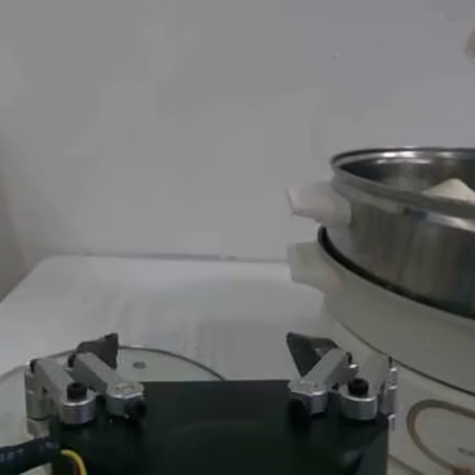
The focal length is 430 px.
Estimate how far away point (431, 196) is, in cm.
26.6
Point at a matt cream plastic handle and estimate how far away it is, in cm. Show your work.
Pixel: (316, 203)
Edges: (289, 204), (349, 204)
Size in pixels = 349 − 289 = 60 px
Physical size ≈ 4.6 cm
Depth = focal length × physical size / size in pixels = 430 × 4.6 / 60 = 33.0 cm
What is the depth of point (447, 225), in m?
0.258
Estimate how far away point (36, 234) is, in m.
0.747
